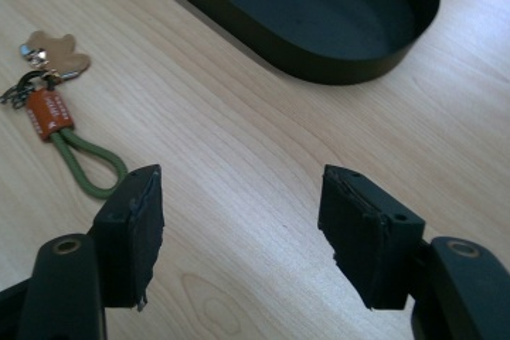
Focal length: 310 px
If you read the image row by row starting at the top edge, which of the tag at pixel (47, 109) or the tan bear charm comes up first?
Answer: The tan bear charm.
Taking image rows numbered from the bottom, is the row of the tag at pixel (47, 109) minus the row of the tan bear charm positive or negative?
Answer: Negative.
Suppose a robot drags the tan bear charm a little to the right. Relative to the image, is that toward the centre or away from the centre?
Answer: Toward the centre.
